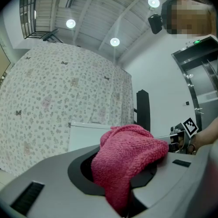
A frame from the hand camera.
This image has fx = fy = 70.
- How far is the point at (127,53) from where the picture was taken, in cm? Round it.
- 361 cm.
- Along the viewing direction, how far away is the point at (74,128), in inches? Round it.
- 15 in.
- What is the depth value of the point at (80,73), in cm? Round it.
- 73 cm.
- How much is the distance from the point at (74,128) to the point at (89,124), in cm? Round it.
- 11 cm.
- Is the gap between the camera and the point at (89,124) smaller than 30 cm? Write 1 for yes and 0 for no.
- 0
